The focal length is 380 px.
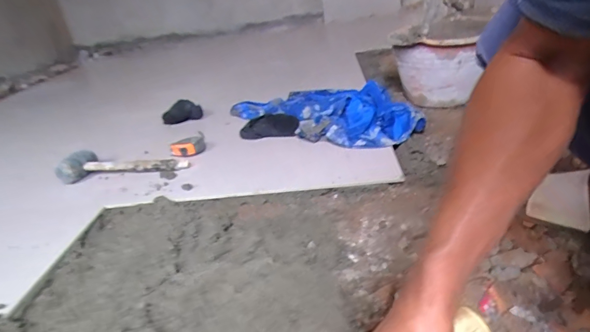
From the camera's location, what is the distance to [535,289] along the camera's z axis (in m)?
0.491

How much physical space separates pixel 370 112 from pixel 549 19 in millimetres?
629

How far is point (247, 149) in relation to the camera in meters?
0.984

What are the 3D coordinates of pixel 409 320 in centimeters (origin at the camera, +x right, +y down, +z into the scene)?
(8.7, 11.7, 28.9)

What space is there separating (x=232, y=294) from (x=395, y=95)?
89.4cm

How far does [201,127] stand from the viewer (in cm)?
112.0

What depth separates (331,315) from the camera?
0.472 meters

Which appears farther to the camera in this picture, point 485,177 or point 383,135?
point 383,135

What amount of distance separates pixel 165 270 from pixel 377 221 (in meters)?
0.350

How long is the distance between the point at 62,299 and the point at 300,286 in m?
0.361

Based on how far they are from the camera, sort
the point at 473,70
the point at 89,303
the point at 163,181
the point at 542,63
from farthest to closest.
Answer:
the point at 473,70
the point at 163,181
the point at 89,303
the point at 542,63

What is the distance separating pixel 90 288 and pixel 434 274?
51.1 cm

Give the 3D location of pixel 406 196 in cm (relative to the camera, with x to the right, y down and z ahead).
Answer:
(20.2, 5.6, 69.0)

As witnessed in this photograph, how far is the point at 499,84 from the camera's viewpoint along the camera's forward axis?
293 mm

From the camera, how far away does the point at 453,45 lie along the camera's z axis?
911 millimetres

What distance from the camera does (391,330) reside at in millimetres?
298

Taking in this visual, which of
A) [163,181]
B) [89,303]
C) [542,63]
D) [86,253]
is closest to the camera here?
[542,63]

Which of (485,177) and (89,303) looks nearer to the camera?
(485,177)

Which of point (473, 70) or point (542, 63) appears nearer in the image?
point (542, 63)

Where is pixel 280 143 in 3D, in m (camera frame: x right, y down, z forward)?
(-0.037, -0.058, 0.977)

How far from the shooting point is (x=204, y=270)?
57.1 cm

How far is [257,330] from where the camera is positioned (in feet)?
1.484

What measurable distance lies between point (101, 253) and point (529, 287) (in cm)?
65.2
